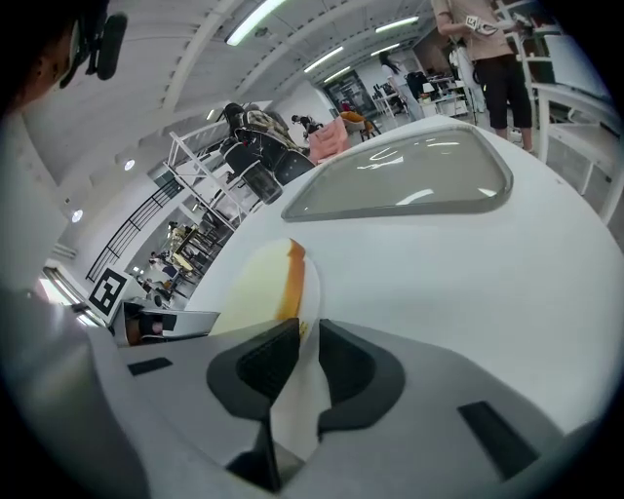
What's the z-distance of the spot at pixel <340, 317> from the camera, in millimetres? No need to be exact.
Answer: About 108 millimetres.
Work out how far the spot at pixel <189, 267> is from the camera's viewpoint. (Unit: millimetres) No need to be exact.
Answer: About 2364 millimetres.
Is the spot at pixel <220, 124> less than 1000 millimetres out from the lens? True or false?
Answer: False.
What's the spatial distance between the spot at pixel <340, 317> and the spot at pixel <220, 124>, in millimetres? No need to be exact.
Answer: About 2815 millimetres.
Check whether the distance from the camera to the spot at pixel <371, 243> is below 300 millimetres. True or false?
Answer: True.
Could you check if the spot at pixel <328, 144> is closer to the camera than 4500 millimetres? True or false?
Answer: True.
